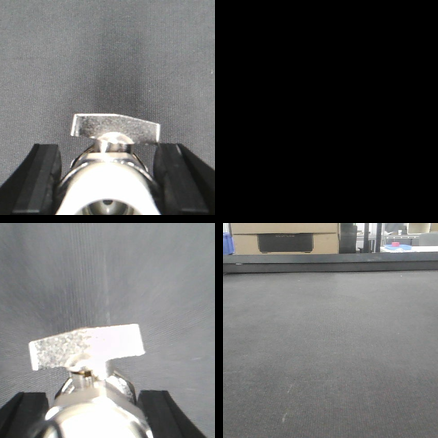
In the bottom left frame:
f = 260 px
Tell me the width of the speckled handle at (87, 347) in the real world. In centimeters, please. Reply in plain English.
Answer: The real-world width of the speckled handle at (87, 347) is close to 1.3 cm.
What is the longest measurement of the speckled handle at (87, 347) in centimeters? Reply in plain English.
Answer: Measured end to end, the speckled handle at (87, 347) is approximately 5.1 cm.
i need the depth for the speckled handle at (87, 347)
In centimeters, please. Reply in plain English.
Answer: Measured from the camera, the speckled handle at (87, 347) is 10.2 cm away.
